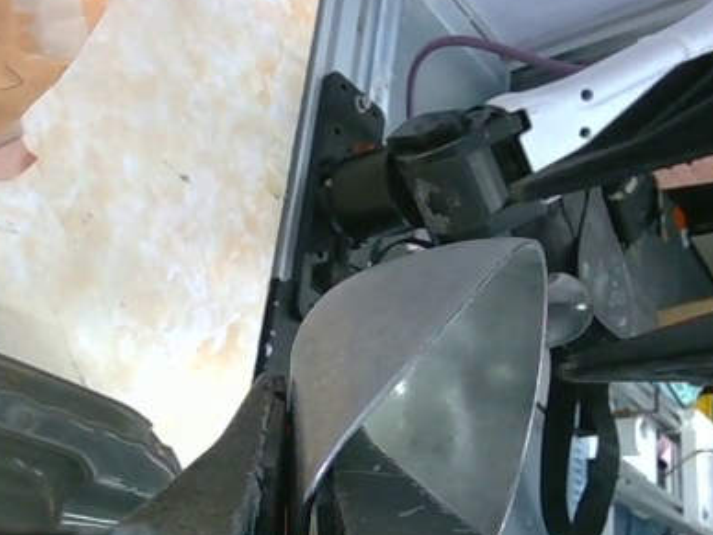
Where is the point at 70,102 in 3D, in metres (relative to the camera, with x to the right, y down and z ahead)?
(-0.153, -0.088, 0.415)

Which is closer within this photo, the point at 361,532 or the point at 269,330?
the point at 361,532

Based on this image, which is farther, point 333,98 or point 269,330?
point 333,98

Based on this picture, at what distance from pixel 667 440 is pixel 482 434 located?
3.212 feet

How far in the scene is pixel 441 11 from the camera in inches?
30.65

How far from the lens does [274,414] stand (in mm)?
120

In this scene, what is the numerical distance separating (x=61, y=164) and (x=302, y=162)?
7.79 inches

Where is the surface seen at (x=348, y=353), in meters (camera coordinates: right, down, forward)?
(-0.002, 0.013, 0.121)

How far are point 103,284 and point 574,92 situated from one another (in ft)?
0.970

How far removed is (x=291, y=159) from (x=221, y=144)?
68mm

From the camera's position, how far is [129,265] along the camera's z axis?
42.9 centimetres

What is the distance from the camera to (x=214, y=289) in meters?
0.478

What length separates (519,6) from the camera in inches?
32.80

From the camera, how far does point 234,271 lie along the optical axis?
49.5 cm

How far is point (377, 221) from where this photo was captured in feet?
1.795

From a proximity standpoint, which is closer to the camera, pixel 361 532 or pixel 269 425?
pixel 361 532

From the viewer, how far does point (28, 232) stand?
1.250ft

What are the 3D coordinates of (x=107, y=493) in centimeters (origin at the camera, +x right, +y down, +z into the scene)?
(-9.6, 8.7, 29.6)

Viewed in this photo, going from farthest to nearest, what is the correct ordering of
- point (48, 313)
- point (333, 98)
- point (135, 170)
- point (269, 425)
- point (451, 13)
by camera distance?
point (451, 13), point (333, 98), point (135, 170), point (48, 313), point (269, 425)

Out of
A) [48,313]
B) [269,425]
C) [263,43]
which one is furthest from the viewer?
[263,43]

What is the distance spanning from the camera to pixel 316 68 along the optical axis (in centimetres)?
60.0

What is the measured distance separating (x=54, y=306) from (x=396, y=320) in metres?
0.306

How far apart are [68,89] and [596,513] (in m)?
0.642
